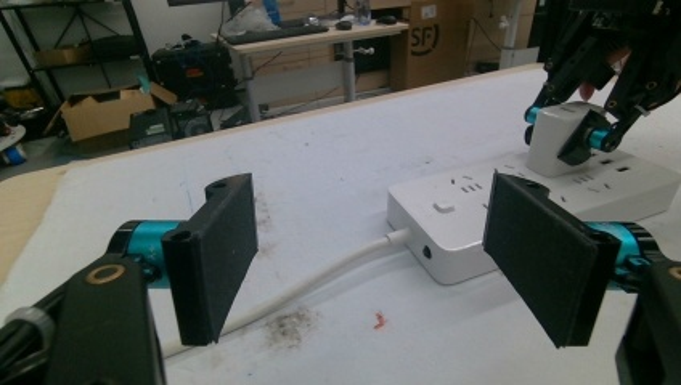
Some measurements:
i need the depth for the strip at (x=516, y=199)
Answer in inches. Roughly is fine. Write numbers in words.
Four inches.
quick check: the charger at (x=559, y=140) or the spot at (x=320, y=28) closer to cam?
The charger at (x=559, y=140).
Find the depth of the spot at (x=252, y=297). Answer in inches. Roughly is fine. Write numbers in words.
Nine inches.
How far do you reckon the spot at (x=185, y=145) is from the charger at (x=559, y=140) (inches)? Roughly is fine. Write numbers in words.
Sixteen inches.
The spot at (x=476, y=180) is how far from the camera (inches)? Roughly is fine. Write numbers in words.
Eleven inches.
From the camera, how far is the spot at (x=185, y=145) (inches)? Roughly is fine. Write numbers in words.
Eighteen inches.
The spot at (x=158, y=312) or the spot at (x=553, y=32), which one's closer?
The spot at (x=158, y=312).
